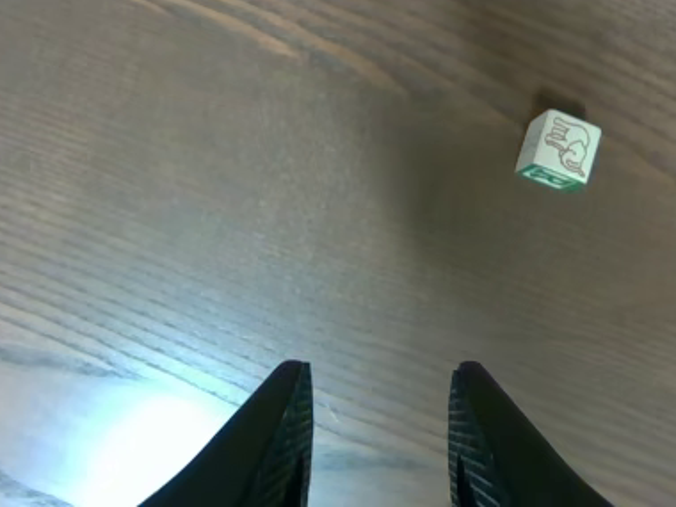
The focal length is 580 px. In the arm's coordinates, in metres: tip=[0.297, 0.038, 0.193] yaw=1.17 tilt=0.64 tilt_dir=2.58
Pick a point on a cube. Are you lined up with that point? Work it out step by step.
Cube: at (559, 144)
Going straight down, the gripper lands at: (325, 323)
Gap right in the image ~ 0.114 m
Gap up in the image ~ 0.089 m
Image right, in the arm's axes = (cos(yaw), sin(yaw)) = (cos(1.17), sin(1.17)) = (0.390, 0.921)
Image up, in the arm's axes = (-sin(yaw), cos(yaw)) = (-0.921, 0.390)
Move = gap right * image right + gap up * image up = 0.114 * (0.390, 0.921) + 0.089 * (-0.921, 0.390) = (-0.038, 0.140) m
Goal = tip + move = (0.297, 0.038) + (-0.038, 0.140) = (0.259, 0.178) m
Distance to move = sqrt((-0.038)**2 + 0.140**2) = 0.145 m
Lined up (within 0.02 m)? 0.145 >= 0.02, so no
